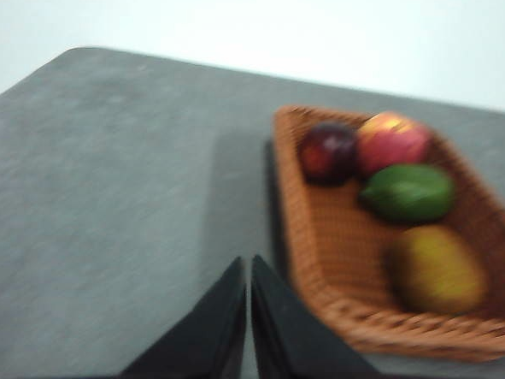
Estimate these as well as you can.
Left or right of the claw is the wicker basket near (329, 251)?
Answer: Right
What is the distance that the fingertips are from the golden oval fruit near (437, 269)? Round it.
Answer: 0.19 meters
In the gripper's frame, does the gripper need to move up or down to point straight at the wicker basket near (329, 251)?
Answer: Down
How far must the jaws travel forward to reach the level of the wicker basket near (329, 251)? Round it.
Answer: 0.18 meters
